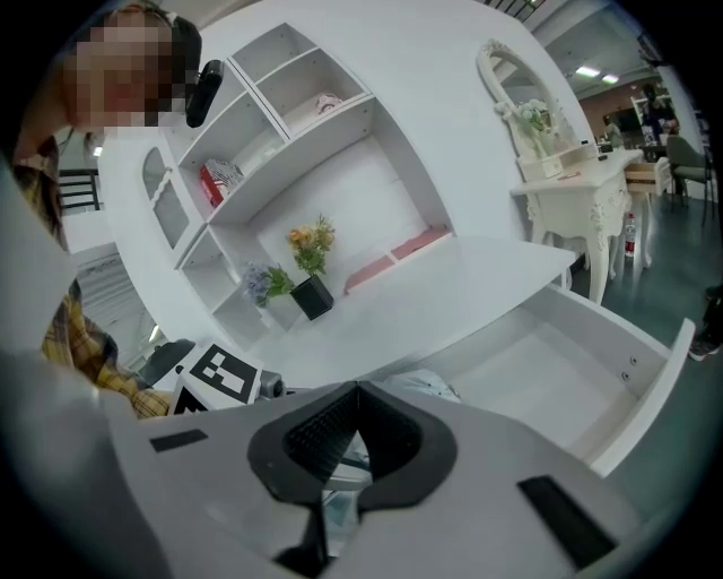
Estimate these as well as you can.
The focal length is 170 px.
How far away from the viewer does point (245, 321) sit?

72.4 centimeters

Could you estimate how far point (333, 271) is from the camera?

75.4 centimeters

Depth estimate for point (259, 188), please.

49.4 centimeters

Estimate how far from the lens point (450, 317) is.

22.0 centimeters

